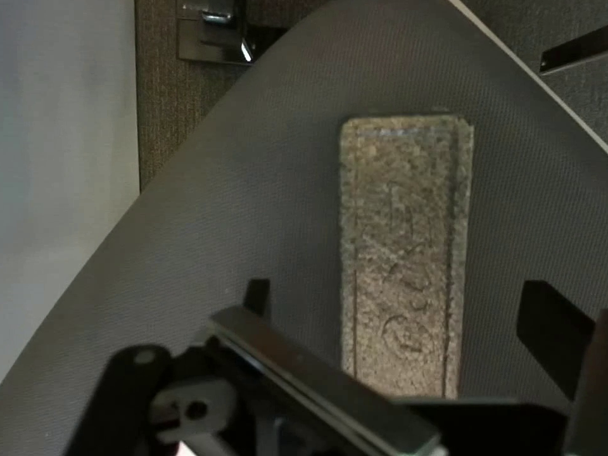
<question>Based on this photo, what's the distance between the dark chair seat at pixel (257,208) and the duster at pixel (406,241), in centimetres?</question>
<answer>The distance is about 7.2 centimetres.</answer>
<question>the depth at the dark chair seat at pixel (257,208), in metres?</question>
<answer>Estimated at 0.220 metres.</answer>
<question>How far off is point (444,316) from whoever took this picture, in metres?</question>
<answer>The camera is 0.219 metres from point (444,316).</answer>
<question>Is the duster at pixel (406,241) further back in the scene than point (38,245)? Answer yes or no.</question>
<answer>No</answer>
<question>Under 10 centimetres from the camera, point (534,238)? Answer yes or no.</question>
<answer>No</answer>
